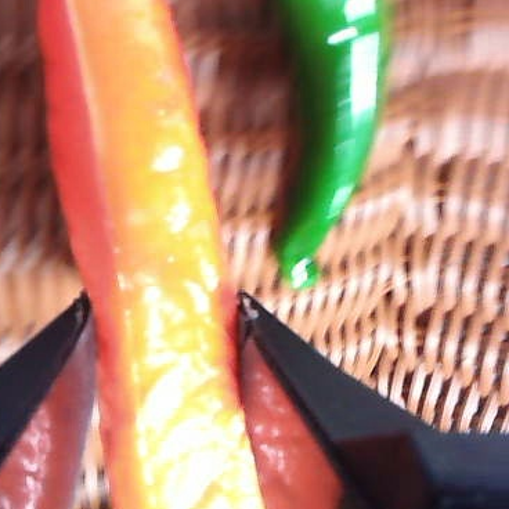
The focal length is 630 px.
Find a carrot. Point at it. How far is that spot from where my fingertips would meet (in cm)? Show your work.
Where the fingertips would meet: pixel (166, 314), depth: about 13.3 cm
Carrot: pixel (130, 173), depth: about 10.5 cm
Forward = object depth - fingertip depth = 10.5 - 13.3 = -2.8 cm
Right of the fingertips: about -0.6 cm
Down from the fingertips: about -2.9 cm
Distance = sqrt(forward^2 + right^2 + down^2) = sqrt((-2.8)^2 + (-0.6)^2 + (-2.9)^2) = 4.1 cm
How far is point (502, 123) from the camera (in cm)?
15.4
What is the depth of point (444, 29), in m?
0.16
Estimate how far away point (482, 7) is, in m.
0.15
